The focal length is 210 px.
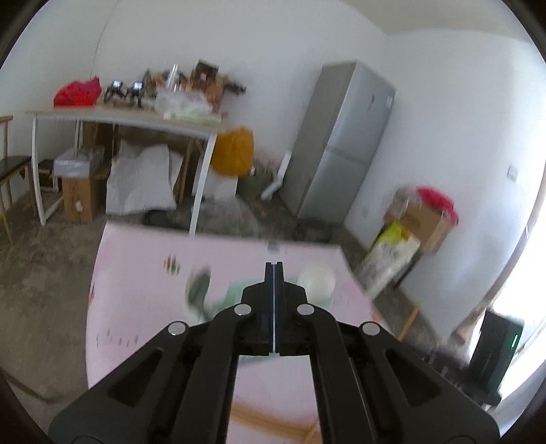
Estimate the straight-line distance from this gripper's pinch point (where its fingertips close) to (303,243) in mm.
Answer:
1453

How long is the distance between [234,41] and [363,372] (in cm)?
230.1

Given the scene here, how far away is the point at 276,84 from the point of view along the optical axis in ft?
5.99

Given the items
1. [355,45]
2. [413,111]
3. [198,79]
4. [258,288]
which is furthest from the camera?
[355,45]

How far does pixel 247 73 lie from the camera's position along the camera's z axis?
5.354 ft

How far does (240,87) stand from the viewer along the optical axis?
1.64 meters

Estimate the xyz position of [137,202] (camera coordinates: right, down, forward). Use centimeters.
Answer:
(-94.8, -10.5, 122.7)

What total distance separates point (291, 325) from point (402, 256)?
1.34 metres

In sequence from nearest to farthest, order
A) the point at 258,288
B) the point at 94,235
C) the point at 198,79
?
1. the point at 258,288
2. the point at 94,235
3. the point at 198,79

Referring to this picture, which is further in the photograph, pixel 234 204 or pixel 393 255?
pixel 234 204

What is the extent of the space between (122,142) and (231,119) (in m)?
1.08

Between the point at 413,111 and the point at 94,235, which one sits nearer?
the point at 94,235

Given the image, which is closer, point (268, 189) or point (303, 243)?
point (303, 243)

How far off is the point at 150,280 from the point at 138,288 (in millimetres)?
33

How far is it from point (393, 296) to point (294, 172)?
4.935ft

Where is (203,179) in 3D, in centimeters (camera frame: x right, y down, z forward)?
(-32.6, -17.6, 92.2)

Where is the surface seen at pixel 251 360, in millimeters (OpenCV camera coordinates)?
(-37, 234, 282)

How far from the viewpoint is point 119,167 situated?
1.01 m

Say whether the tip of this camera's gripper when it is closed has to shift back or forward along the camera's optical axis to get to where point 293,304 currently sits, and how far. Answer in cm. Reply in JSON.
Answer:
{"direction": "back", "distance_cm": 4.7}

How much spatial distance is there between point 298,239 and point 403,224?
2.646 feet

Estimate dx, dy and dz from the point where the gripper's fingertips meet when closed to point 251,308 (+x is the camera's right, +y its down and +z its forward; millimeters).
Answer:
(-9, 2, -51)

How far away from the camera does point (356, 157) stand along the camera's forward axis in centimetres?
183.6

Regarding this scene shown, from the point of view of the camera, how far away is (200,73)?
131.9 centimetres

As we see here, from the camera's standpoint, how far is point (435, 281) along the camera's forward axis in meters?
1.17

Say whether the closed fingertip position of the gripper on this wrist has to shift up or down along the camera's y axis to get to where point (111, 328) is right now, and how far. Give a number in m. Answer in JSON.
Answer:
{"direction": "down", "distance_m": 0.143}

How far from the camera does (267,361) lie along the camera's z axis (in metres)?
0.29

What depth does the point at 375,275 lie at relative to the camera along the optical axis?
3.924 ft
